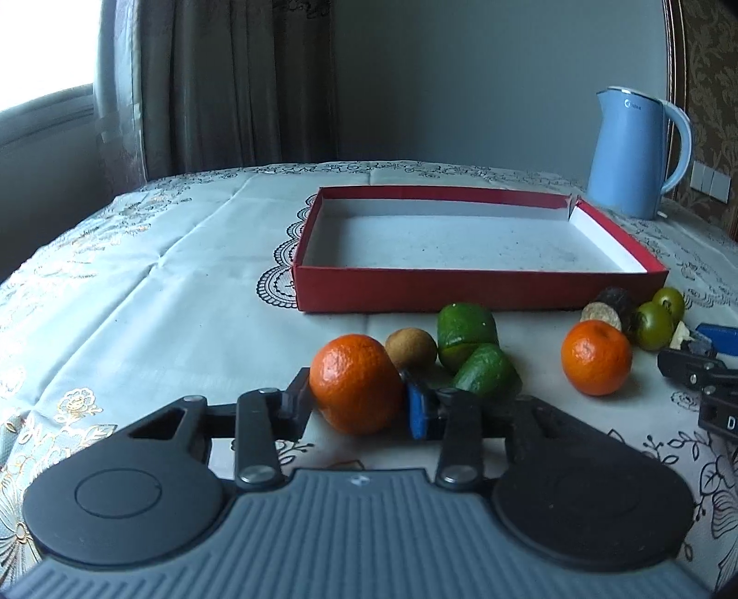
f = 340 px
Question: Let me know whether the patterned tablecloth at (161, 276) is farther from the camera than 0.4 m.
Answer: no

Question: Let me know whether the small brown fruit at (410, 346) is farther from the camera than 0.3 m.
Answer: no

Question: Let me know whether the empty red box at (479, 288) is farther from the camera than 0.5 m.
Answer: no

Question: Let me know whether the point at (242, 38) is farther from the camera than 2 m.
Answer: no

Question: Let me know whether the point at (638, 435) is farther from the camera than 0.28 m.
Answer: no

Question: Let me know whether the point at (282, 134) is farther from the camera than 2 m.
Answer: no

